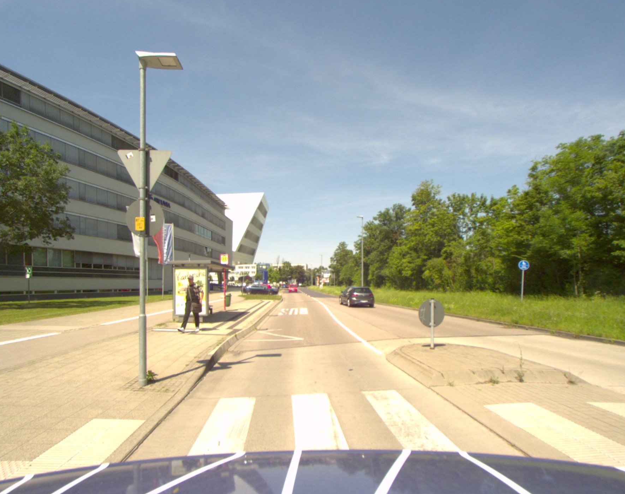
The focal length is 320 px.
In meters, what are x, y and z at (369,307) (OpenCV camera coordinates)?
(3.97, 4.35, 22.72)

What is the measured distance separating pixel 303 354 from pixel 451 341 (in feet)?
15.5

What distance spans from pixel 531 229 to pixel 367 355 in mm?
21650

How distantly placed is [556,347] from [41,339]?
47.0ft

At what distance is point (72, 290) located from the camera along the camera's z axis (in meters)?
29.6

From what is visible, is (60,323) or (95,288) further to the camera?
(95,288)

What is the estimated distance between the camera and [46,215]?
1700cm

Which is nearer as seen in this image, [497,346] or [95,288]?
[497,346]

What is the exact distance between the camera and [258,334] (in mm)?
11287

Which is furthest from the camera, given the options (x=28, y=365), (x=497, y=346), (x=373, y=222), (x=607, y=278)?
(x=373, y=222)

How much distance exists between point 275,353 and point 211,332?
349 centimetres

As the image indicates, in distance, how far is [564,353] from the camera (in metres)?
7.92

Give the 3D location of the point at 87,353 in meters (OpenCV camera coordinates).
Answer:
(-5.12, 2.41, 6.80)

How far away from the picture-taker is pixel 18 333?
931 centimetres

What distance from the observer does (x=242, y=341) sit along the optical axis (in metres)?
9.92

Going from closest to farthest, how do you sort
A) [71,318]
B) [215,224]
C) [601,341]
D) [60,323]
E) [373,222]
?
[601,341] → [60,323] → [71,318] → [215,224] → [373,222]

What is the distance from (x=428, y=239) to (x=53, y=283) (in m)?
41.4

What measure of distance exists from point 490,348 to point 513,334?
372cm

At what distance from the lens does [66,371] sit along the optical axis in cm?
545

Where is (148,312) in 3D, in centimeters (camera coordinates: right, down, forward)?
(-872, 347, 1629)

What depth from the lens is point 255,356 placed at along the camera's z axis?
7.77 meters

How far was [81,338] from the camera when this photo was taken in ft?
28.6
